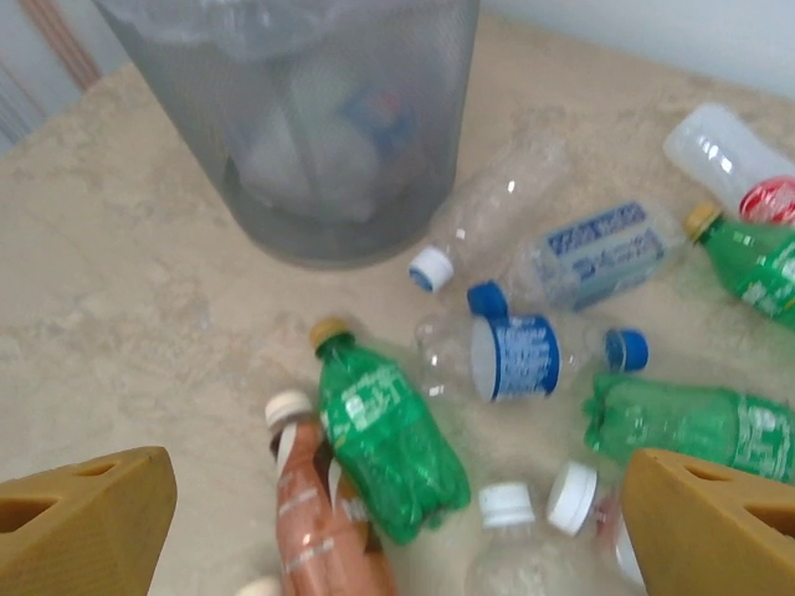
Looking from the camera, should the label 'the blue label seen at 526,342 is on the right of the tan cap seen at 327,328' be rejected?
no
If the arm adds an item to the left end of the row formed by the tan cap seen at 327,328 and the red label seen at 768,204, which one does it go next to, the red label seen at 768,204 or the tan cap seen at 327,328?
the tan cap
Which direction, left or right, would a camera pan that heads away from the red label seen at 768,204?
left
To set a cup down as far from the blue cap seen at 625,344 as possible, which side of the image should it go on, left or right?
left
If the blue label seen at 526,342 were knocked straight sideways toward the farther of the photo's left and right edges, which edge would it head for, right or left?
left
